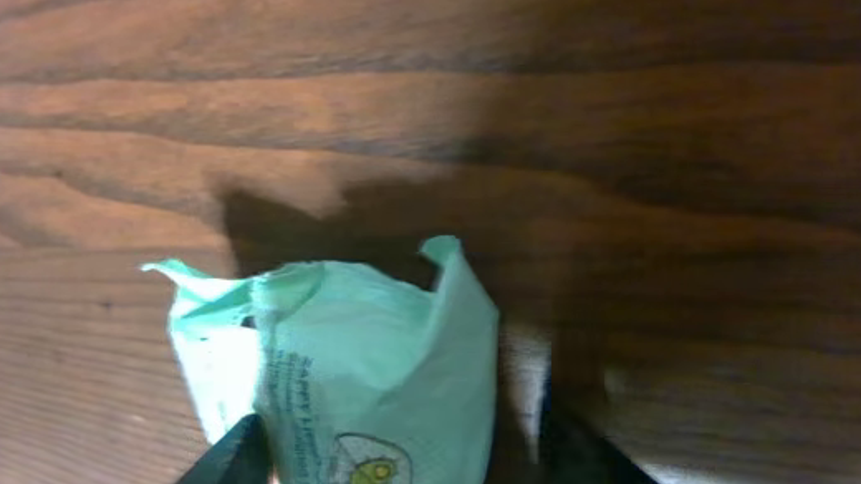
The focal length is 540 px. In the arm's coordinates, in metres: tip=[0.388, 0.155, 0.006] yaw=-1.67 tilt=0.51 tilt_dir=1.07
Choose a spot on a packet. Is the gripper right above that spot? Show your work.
Packet: at (360, 392)
Going straight down, the gripper lands at: (386, 453)
Gap right in the image ≈ 0.002 m
Gap up in the image ≈ 0.018 m
Image right, in the arm's axes = (cos(yaw), sin(yaw)) = (cos(-1.67), sin(-1.67)) = (-0.099, -0.995)
Image up, in the arm's axes = (-sin(yaw), cos(yaw)) = (0.995, -0.099)
Move = gap right * image right + gap up * image up = 0.002 * (-0.099, -0.995) + 0.018 * (0.995, -0.099) = (0.018, -0.004) m
New position = tip + move = (0.388, 0.155) + (0.018, -0.004) = (0.406, 0.151) m
Distance to move = sqrt(0.018^2 + (-0.004)^2) = 0.018 m
Lined up (within 0.02 m)? 0.018 < 0.02, so yes
